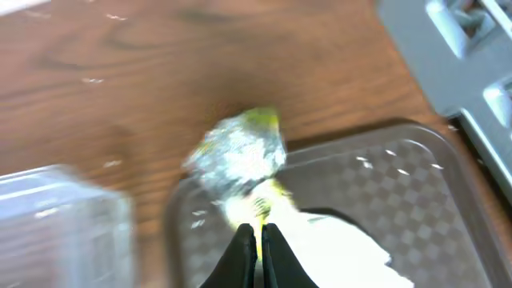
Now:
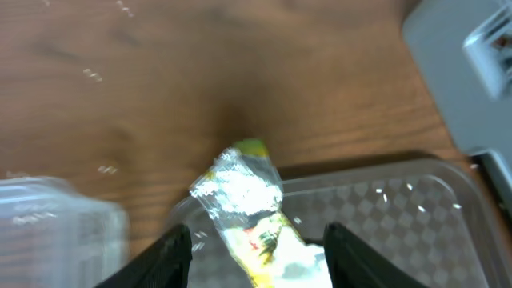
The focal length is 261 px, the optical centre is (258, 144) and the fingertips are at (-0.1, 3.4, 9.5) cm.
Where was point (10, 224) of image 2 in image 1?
[32, 219]
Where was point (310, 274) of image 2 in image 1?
[304, 235]
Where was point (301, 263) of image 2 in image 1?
[294, 227]
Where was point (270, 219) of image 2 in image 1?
[266, 185]
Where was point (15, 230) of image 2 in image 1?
[36, 224]
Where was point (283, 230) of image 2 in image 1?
[277, 198]
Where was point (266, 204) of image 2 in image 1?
[265, 169]
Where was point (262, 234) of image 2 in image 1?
[258, 198]
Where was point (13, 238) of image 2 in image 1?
[36, 230]
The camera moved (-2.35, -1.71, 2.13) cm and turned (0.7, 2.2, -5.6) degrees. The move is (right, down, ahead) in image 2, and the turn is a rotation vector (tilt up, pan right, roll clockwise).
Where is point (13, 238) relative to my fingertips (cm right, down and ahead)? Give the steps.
Same point in image 1: (36, 230)
Lens distortion: small
Corrected for the turn = (36, 230) rotated by (-0.7, -2.2, 5.6) degrees = (9, 213)
Disparity in y = 213 - 238 = -25 px
Pixels from centre = 213 - 144 = 69 px
Depth = (focal length · move down - pixels from centre · move ahead) / disparity = (261 · (-1.71) - 69 · 2.13) / (-25) = (-446.31 - 146.97) / (-25) = -593.28 / (-25) = 23.7 cm
Right of the camera ≈ -22.5 cm
Down from the camera ≈ 8.7 cm
From the fingertips = (right, down, depth) - fingertips = (-22.5, 8.7, 23.7) - (-0.1, 3.4, 9.5) = (-22.4, 5.3, 14.2) cm
Between the fingers? no
